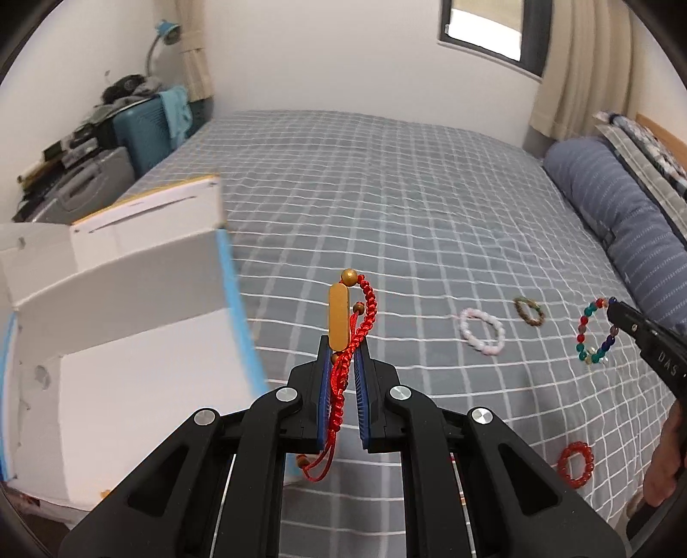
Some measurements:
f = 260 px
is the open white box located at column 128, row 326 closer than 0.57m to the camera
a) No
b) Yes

b

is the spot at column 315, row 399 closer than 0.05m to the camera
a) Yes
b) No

b

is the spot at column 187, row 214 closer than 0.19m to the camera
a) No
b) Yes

a

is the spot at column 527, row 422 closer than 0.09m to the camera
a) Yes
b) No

b

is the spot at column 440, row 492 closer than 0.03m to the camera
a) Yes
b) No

b

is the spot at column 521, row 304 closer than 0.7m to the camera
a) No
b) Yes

b

